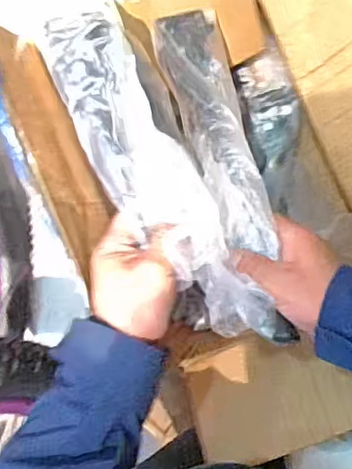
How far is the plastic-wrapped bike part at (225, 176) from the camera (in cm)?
53.8
